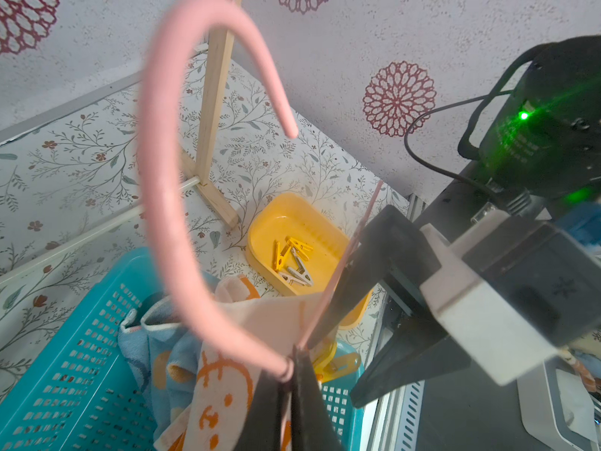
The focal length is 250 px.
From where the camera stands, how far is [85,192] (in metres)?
0.397

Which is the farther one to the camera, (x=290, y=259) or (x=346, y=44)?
(x=346, y=44)

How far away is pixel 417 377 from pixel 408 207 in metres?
0.632

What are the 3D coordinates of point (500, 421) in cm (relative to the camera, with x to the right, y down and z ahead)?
(40.9, 37.6, 53.1)

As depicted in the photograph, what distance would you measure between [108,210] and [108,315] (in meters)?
0.181

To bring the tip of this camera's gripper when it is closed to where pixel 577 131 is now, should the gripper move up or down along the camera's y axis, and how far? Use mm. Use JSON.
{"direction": "up", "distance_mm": 95}

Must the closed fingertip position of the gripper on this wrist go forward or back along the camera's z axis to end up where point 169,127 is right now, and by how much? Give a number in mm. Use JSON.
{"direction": "back", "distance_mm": 50}

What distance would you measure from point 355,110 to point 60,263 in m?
0.695

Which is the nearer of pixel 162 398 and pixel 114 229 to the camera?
pixel 162 398

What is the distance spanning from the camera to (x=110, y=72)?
1.737 feet

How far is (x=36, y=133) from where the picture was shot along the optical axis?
408 mm

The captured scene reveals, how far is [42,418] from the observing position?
24.6 cm

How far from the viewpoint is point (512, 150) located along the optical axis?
164 millimetres

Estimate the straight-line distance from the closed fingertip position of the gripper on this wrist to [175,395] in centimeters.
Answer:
28.3

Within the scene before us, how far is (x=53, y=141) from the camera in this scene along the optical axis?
0.413 metres

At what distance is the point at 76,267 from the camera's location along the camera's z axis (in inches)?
13.92

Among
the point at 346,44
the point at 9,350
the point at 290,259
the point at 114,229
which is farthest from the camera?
the point at 346,44

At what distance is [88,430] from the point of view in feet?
0.948

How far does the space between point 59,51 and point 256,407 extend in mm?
640

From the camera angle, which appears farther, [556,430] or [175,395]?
[556,430]

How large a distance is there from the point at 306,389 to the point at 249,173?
1.696 feet

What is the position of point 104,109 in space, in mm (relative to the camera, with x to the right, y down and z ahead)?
(-381, -212, 477)

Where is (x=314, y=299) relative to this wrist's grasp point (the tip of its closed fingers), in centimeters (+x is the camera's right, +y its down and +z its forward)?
(1.1, -0.8, 5.6)

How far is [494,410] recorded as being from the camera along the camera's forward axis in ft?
1.761

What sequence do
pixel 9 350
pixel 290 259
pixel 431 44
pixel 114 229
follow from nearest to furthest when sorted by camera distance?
pixel 9 350, pixel 114 229, pixel 290 259, pixel 431 44

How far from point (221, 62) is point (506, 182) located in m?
0.308

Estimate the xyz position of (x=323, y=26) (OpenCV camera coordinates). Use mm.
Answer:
(54, -450, 606)
